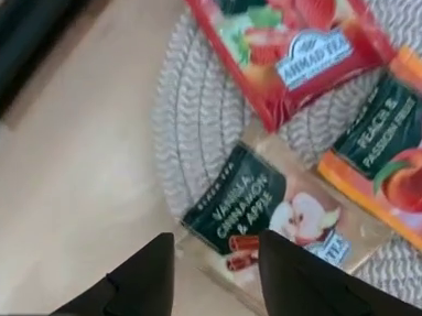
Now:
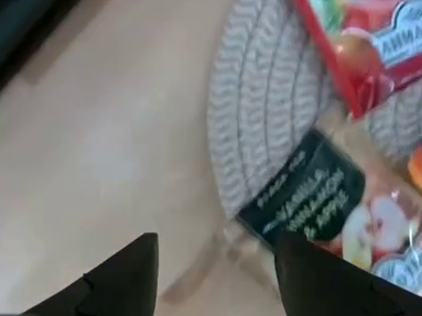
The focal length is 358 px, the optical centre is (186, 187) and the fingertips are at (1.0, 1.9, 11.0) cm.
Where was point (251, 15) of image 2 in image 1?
[180, 58]
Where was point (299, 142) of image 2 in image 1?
[229, 155]
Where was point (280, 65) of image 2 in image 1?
[207, 95]
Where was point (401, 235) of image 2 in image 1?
[321, 225]
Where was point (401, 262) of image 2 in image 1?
[323, 249]
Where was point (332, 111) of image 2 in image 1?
[253, 128]
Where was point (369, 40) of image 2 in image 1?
[274, 69]
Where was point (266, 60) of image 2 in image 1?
[195, 91]
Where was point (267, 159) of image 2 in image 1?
[204, 172]
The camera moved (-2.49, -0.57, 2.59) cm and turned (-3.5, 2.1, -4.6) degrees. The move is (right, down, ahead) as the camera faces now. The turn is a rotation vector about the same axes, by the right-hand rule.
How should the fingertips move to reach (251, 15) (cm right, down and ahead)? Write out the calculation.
Same point in image 1: (180, 58)
Lens distortion: small
With the camera's turn undone = (180, 58) rotated by (3.5, -2.1, 4.6) degrees = (178, 32)
Shift in x = 178 - 251 = -73 px
Pixels from centre = 178 - 186 = -8 px
Depth = (focal length * move right - pixels from centre * move ahead) / shift = (358 * (-2.49) - (-8) * 2.59) / (-73) = (-891.42 - (-20.72)) / (-73) = -870.7 / (-73) = 11.9 cm
Right of the camera = (x - centre x) * depth / focal length = (251 - 186) * 11.9 / 358 = 2.2 cm
Down from the camera = (y - centre y) * depth / focal length = (15 - 187) * 11.9 / 358 = -5.7 cm
Offset = (right, down, depth) - fingertips = (2.2, -5.7, 11.9) - (1.0, 1.9, 11.0) = (1.2, -7.6, 0.9) cm
If I closed now, would that point be between the fingertips? no
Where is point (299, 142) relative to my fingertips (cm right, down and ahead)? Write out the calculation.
Same point in image 1: (229, 155)
Lens distortion: small
With the camera's turn undone = (229, 155) rotated by (3.5, -2.1, 4.6) degrees = (219, 136)
Shift in x = 219 - 299 = -80 px
Pixels from centre = 219 - 186 = 33 px
Depth = (focal length * move right - pixels from centre * move ahead) / shift = (358 * (-2.49) - 33 * 2.59) / (-80) = (-891.42 - 85.47) / (-80) = -976.89 / (-80) = 12.2 cm
Right of the camera = (x - centre x) * depth / focal length = (299 - 186) * 12.2 / 358 = 3.9 cm
Down from the camera = (y - centre y) * depth / focal length = (142 - 187) * 12.2 / 358 = -1.5 cm
Offset = (right, down, depth) - fingertips = (3.9, -1.5, 12.2) - (1.0, 1.9, 11.0) = (2.9, -3.4, 1.2) cm
If I closed now, would that point be between the fingertips? no
